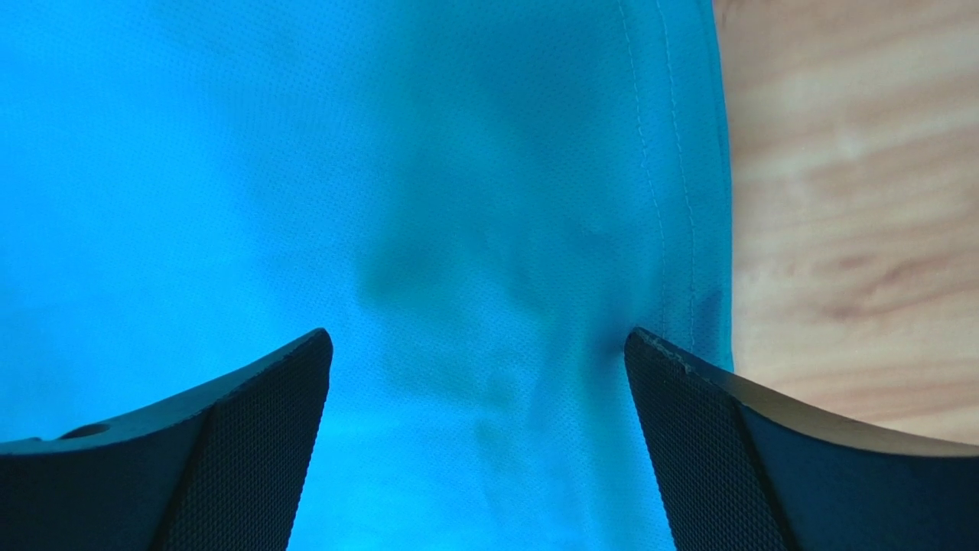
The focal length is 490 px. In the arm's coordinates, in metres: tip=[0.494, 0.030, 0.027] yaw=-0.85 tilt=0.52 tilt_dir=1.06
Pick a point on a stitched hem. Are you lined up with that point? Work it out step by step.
Stitched hem: pixel (678, 173)
Spot straight below the gripper: (485, 319)
Offset right in the image ≈ 0.051 m
Offset up in the image ≈ 0.048 m
Image right, in the arm's axes = (cos(yaw), sin(yaw)) = (cos(-0.85), sin(-0.85)) = (0.660, -0.751)
Image up, in the arm's axes = (-sin(yaw), cos(yaw)) = (0.751, 0.660)
Move = offset right * image right + offset up * image up = 0.051 * (0.660, -0.751) + 0.048 * (0.751, 0.660) = (0.070, -0.007) m
New position = tip + move = (0.494, 0.030) + (0.070, -0.007) = (0.564, 0.023) m
Length of the move = sqrt(0.070^2 + (-0.007)^2) = 0.070 m
Lined up (within 0.02 m)? 0.070 >= 0.02, so no
